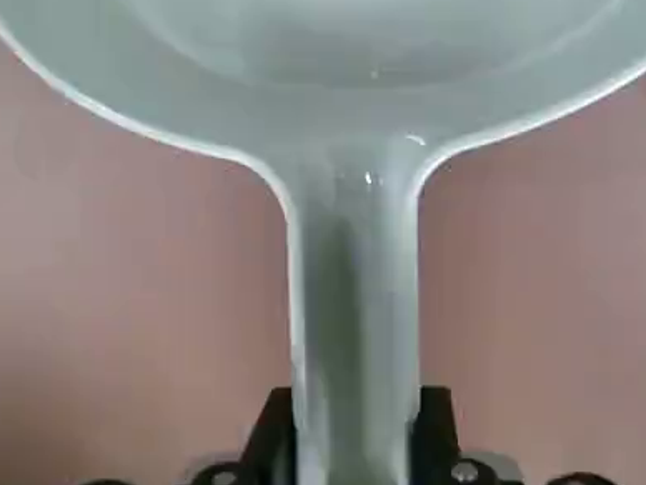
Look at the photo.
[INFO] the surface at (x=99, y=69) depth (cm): 18.1
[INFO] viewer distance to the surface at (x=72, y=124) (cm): 49.7
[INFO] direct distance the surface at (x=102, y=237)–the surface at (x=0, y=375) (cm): 17.5
